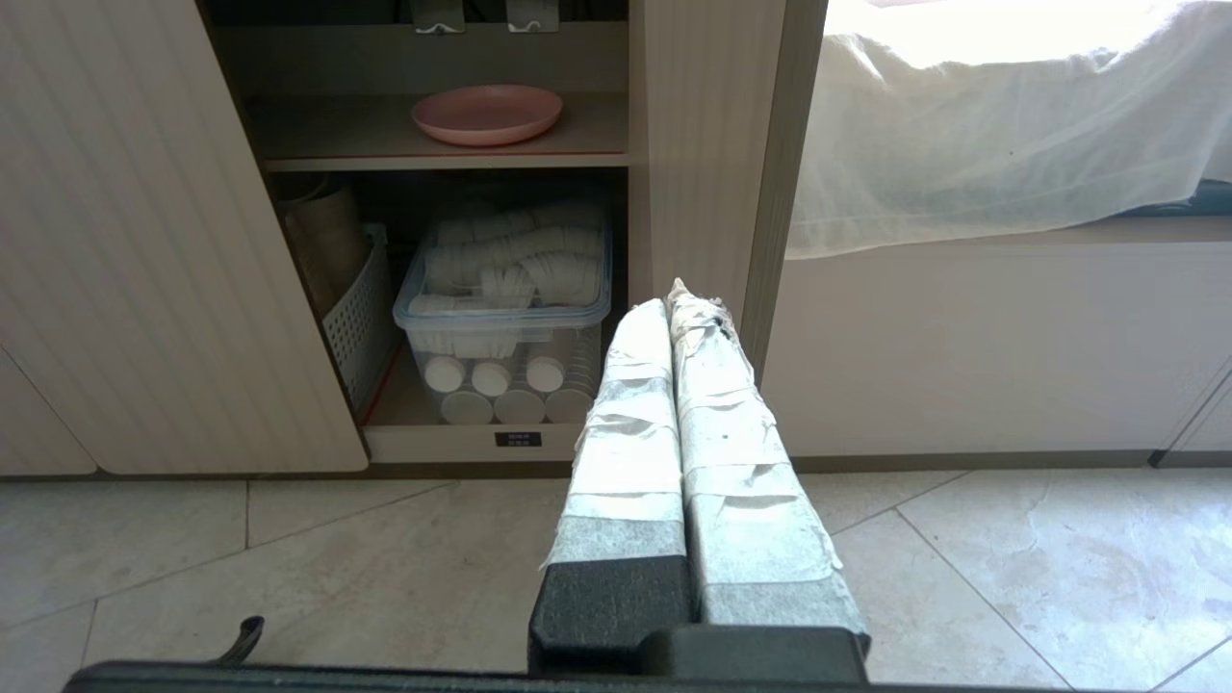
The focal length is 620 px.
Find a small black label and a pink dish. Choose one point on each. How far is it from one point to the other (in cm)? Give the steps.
Small black label: pixel (527, 439), depth ≈ 94.4 cm
Pink dish: pixel (498, 123), depth ≈ 83.9 cm
Gap across the image ≈ 44.4 cm
Depth gap = 94.4 - 83.9 = 10.5 cm
Total distance = sqrt(gap across the image^2 + depth gap^2) = sqrt(44.4^2 + 10.5^2) = 45.6 cm
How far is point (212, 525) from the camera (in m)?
0.934
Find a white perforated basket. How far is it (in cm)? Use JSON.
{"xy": [361, 330], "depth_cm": 99.2}
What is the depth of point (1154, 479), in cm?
100.0
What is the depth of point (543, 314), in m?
0.837
